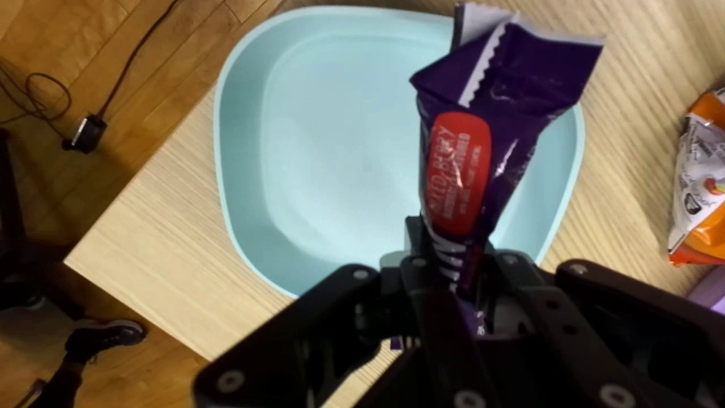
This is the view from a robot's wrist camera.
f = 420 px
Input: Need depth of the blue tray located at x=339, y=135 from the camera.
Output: 9.5 in
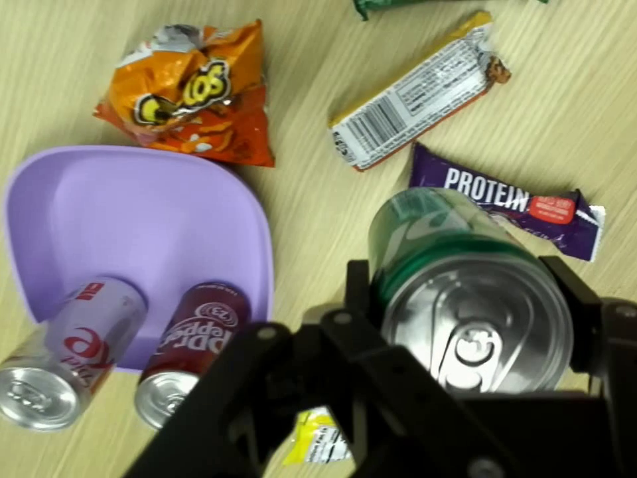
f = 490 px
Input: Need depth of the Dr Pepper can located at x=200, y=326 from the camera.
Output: 13.6 in
